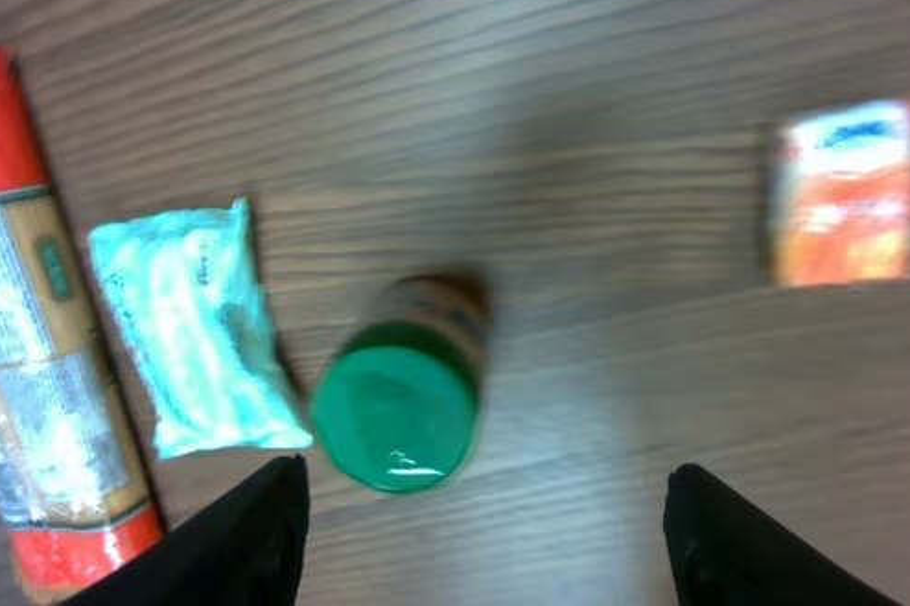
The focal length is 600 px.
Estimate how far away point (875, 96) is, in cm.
25.9
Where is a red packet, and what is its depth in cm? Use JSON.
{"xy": [851, 148], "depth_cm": 24.2}
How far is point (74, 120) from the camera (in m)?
0.288
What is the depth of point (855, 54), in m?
0.255
